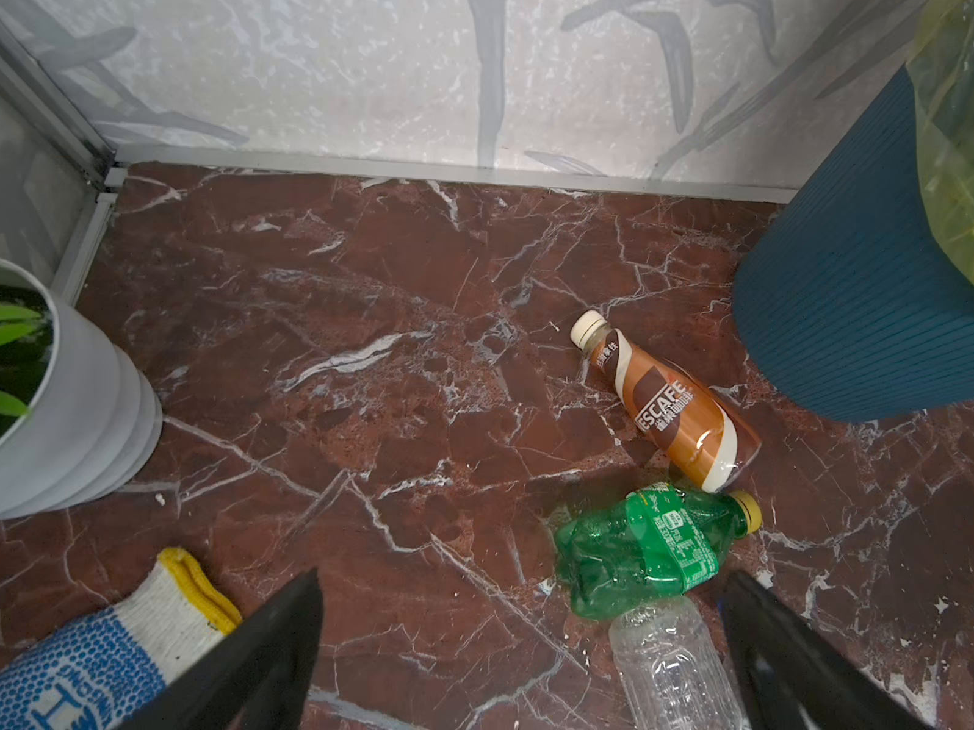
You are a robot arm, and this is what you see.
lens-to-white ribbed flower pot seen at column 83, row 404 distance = 9in
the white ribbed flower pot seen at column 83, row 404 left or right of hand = Left
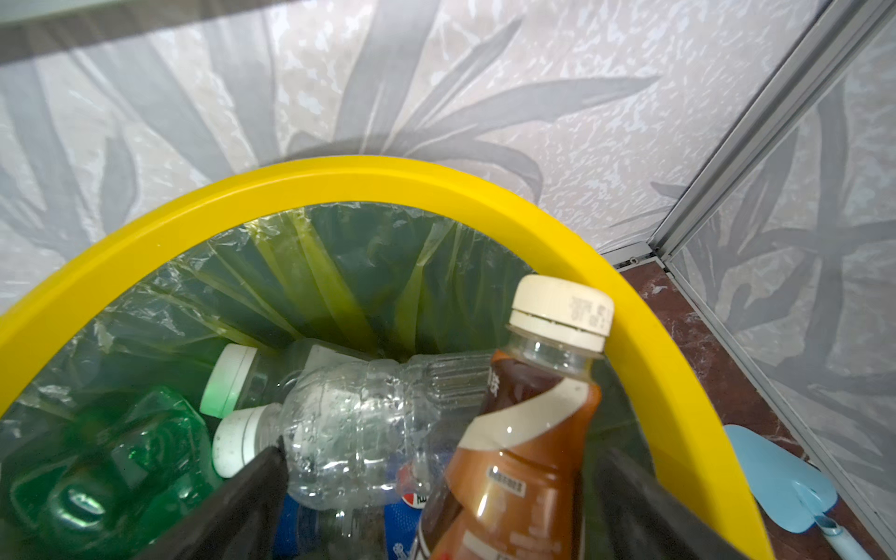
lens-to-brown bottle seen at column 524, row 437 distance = 4in
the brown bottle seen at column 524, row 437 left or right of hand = Right
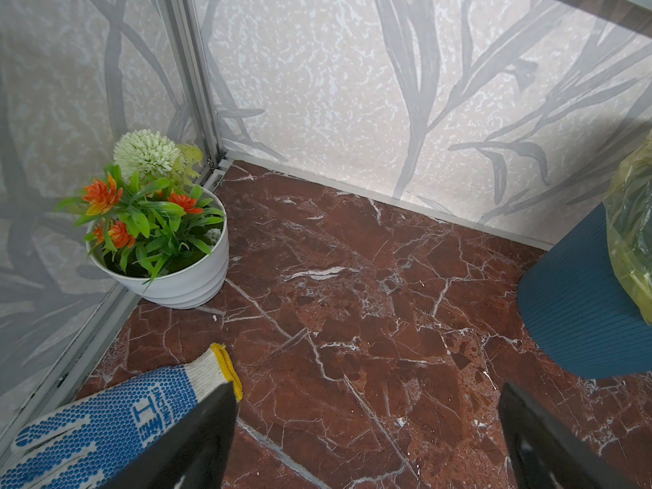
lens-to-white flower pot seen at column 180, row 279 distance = 11in
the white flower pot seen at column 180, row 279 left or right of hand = Left
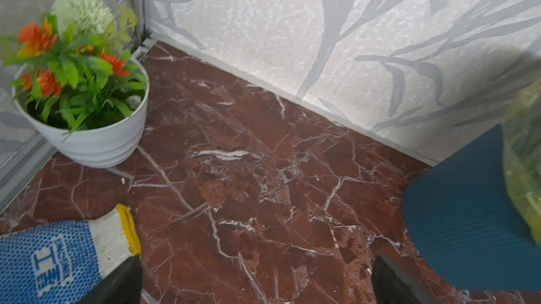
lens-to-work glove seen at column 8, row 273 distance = 10in
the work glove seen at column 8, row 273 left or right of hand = Left
